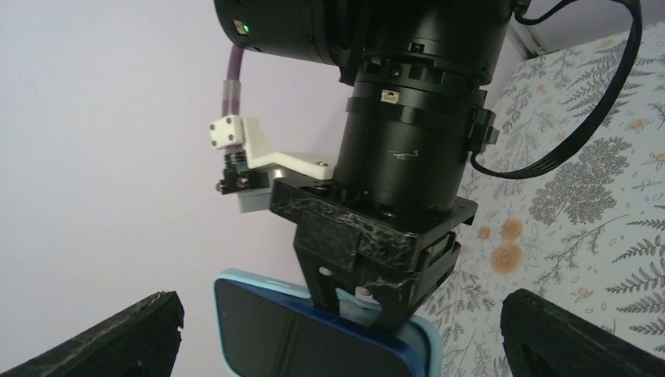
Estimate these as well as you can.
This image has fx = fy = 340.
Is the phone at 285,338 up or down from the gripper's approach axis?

Down.

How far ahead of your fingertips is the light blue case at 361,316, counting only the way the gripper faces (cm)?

5.2 cm.

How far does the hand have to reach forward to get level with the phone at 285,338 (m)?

0.060 m.

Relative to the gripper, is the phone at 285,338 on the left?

Yes.

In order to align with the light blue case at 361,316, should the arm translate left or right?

Right.

